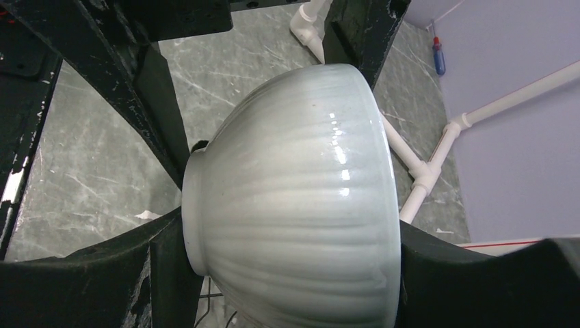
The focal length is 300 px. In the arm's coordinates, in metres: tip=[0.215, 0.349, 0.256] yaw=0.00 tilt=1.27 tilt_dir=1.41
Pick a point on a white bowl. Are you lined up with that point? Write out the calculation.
White bowl: at (291, 210)
Going straight down, the gripper lands at: (196, 243)
Error right in the image ≈ -0.027 m (measured in the arm's xy plane; from this camera angle, the point appears right of the landing spot)
Error up in the image ≈ -0.020 m (measured in the arm's xy plane; from this camera angle, the point appears above the landing spot)
Image right, in the arm's axes = (cos(yaw), sin(yaw)) = (cos(0.00), sin(0.00)) = (1.000, 0.000)
Image up, in the arm's axes = (-sin(yaw), cos(yaw)) = (0.000, 1.000)
Move = error right · image right + error up · image up = -0.027 · (1.000, 0.000) + (-0.020) · (0.000, 1.000) = (-0.027, -0.020) m
Goal = tip + move = (0.215, 0.349) + (-0.027, -0.020) = (0.188, 0.329) m
Length of the move = √((-0.027)² + (-0.020)²) = 0.034 m
Lined up (within 0.02 m)? 0.034 ≥ 0.02, so no
